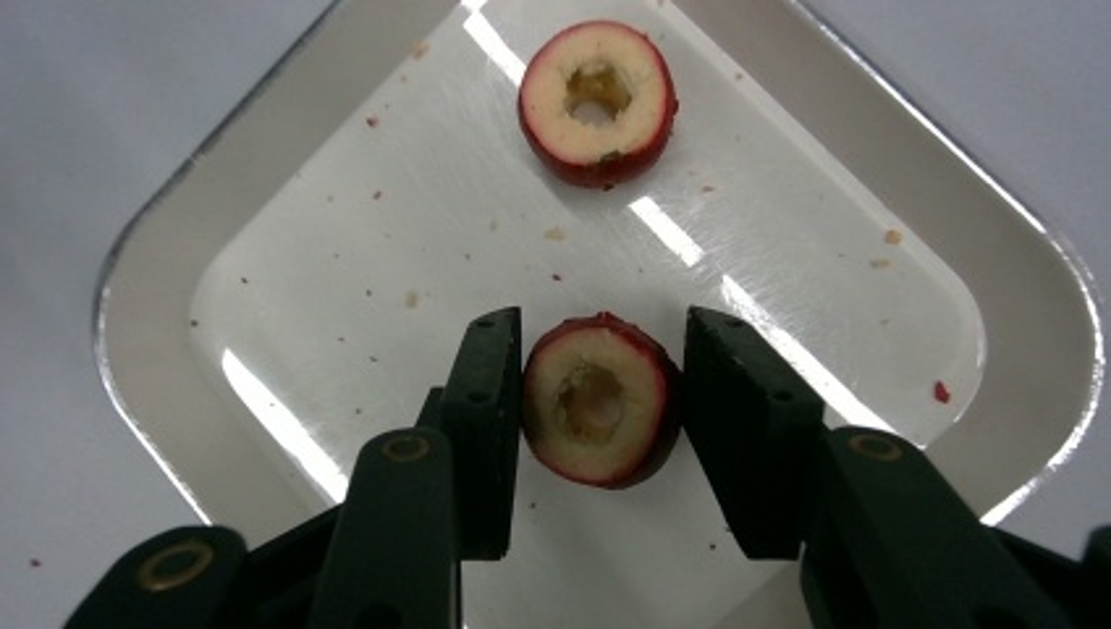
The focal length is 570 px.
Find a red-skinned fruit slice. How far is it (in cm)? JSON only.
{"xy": [596, 98], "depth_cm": 11.1}
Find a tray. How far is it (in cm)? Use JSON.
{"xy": [365, 218], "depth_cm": 12.8}
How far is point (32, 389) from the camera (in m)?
0.143
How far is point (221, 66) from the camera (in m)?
0.138
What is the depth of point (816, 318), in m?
0.113
